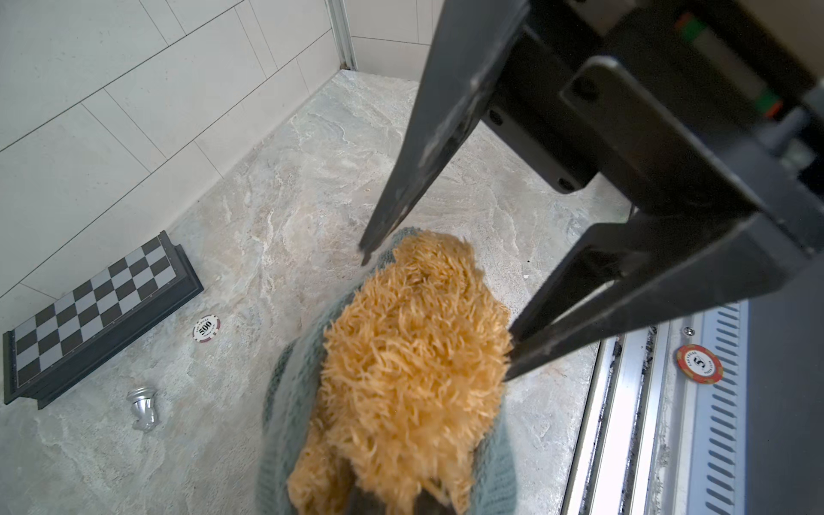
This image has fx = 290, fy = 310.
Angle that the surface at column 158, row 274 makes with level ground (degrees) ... 0
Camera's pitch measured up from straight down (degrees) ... 35
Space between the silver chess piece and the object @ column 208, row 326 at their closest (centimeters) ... 7.0
